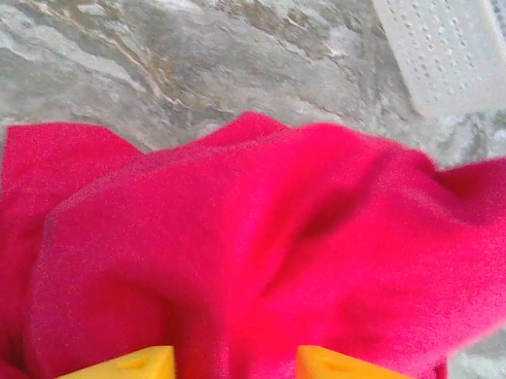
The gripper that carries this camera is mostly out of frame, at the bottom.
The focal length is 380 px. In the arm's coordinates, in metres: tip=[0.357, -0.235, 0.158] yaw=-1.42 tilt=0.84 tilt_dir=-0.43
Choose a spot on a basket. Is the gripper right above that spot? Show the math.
Basket: pixel (463, 44)
Where the gripper would land: (104, 336)
Offset right in the image: about 0.261 m
Offset up in the image: about 0.234 m
Image right, in the arm's axes = (cos(yaw), sin(yaw)) = (cos(-1.42), sin(-1.42)) = (0.150, -0.989)
Image up, in the arm's axes = (-sin(yaw), cos(yaw)) = (0.989, 0.150)
Move = offset right * image right + offset up * image up = 0.261 * (0.150, -0.989) + 0.234 * (0.989, 0.150) = (0.271, -0.223) m
Goal = tip + move = (0.357, -0.235) + (0.271, -0.223) = (0.628, -0.458) m
Length of the move = sqrt(0.271^2 + (-0.223)^2) = 0.351 m
Lined up (within 0.02 m)? 0.351 >= 0.02, so no
